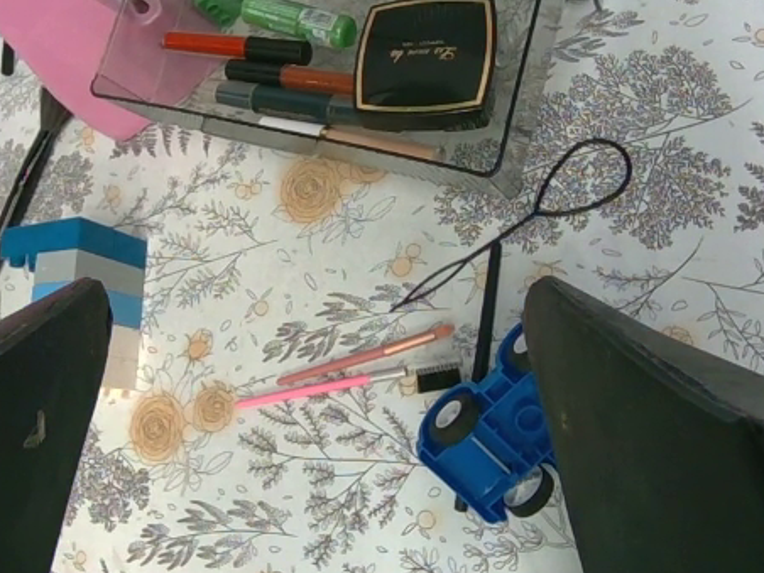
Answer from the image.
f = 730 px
If the image is turned a quarter turn clockwise, does the green tube end up lower or higher than the blue toy car?
higher
If a flashlight at the black compact were aimed straight at the green tube, which way across the photo would its beam point, right or left?
left
